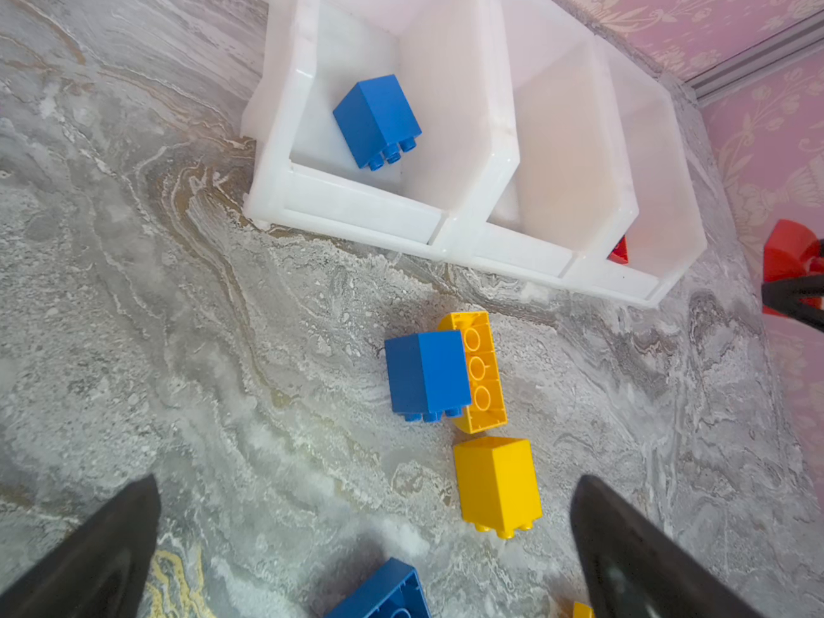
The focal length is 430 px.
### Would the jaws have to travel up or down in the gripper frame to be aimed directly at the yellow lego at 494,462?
down

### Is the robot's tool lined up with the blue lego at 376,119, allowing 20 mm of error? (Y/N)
N.

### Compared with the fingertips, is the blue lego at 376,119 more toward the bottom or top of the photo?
Top.

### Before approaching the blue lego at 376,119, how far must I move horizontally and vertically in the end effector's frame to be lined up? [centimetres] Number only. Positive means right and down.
[0.7, -4.4]

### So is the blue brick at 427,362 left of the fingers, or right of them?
right

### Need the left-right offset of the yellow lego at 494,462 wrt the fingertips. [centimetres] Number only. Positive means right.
7.0

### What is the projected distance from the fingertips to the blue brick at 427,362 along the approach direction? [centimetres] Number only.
11.4

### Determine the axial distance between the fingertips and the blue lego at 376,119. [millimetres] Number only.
189

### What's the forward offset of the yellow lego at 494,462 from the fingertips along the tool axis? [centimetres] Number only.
9.7

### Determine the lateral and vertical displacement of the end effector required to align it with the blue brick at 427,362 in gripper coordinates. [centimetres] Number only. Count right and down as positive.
[3.3, 5.9]

